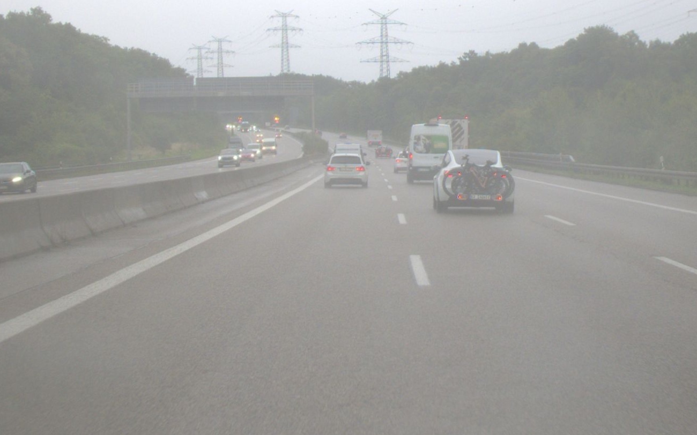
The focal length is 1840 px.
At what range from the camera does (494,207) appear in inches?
1687

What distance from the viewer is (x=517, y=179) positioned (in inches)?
1695

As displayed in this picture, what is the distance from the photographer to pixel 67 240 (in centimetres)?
2886

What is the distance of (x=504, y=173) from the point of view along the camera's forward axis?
43430 millimetres
